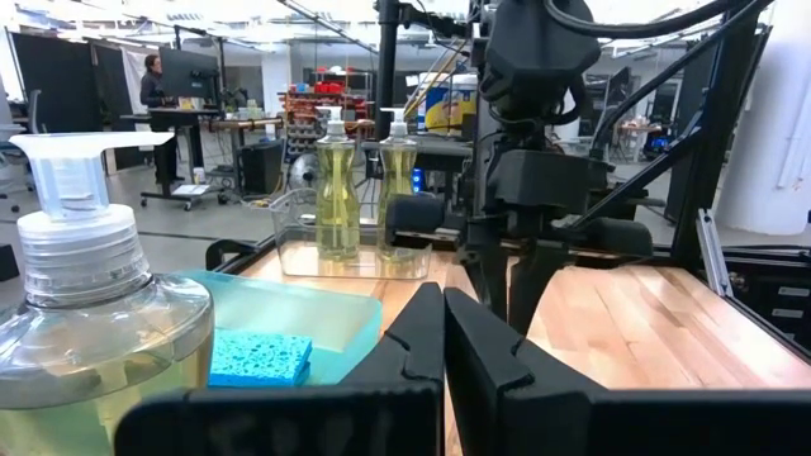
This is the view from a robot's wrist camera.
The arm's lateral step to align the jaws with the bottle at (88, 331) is 10.5 centimeters left.
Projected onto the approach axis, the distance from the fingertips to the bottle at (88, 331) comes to 0.6 centimeters.
